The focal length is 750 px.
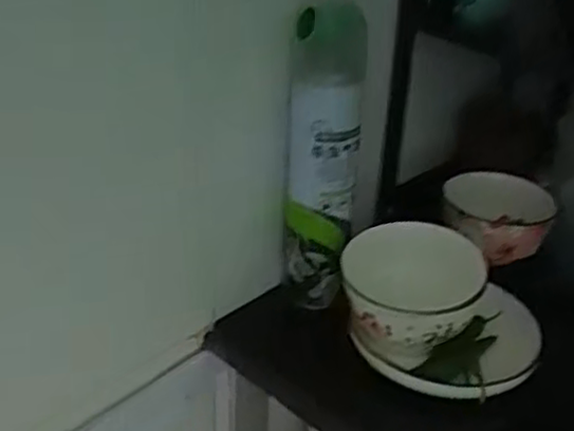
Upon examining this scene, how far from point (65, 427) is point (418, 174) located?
0.515 m

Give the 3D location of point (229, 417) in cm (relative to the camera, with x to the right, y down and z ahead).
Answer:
(-5.9, 20.8, 78.0)

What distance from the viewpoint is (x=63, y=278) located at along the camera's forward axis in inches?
21.64

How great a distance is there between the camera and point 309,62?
0.672 meters

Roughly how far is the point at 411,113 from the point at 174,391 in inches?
16.53

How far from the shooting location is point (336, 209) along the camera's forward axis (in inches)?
28.46

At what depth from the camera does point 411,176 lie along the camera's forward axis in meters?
0.946

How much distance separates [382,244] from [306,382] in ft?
0.547

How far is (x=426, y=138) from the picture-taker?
914 mm

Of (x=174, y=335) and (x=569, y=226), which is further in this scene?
(x=569, y=226)

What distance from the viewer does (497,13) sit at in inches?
31.55

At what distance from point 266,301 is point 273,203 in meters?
0.102

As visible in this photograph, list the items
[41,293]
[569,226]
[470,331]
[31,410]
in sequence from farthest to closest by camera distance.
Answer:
[569,226], [470,331], [31,410], [41,293]

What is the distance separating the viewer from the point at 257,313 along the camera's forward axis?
763 millimetres

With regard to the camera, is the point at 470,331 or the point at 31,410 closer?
the point at 31,410

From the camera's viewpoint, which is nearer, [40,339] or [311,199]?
[40,339]

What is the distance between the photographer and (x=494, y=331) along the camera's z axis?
2.425 ft

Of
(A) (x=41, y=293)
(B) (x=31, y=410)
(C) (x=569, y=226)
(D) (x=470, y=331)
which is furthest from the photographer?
(C) (x=569, y=226)

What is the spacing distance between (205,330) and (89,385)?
0.138 meters

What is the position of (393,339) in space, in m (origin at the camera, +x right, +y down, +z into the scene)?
(0.094, 0.110, 0.668)

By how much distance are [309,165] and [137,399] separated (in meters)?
0.268

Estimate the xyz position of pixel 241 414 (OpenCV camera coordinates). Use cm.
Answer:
(-4.7, 20.8, 79.2)

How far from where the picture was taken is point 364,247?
71.5 cm
